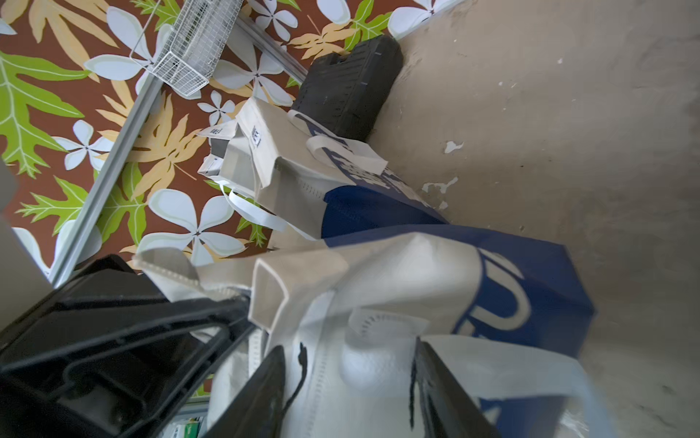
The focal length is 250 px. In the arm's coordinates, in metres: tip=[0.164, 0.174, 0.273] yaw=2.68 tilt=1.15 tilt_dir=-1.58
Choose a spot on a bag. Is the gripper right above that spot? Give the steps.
Bag: pixel (317, 177)
Going straight down, the gripper lands at: (523, 363)
Gap right in the picture ≈ -0.085 m
Gap up in the picture ≈ 0.150 m
Picture right, in the arm's axes = (cos(yaw), sin(yaw)) = (cos(2.68), sin(2.68)) = (-0.895, 0.445)
Picture up, in the arm's axes = (-sin(yaw), cos(yaw)) = (-0.445, -0.895)
Move = gap right * picture right + gap up * picture up = -0.085 * (-0.895, 0.445) + 0.150 * (-0.445, -0.895) = (0.009, -0.172) m
New position = tip + move = (0.164, 0.174) + (0.009, -0.172) = (0.173, 0.002) m
Distance to move = sqrt(0.009^2 + (-0.172)^2) = 0.172 m
Lined up (within 0.02 m)? 0.172 >= 0.02, so no
